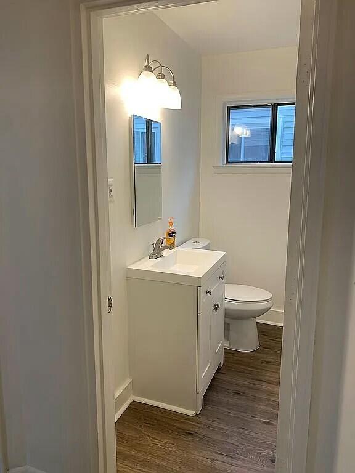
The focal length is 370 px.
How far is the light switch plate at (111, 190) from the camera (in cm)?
202.7
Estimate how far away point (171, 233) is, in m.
2.736
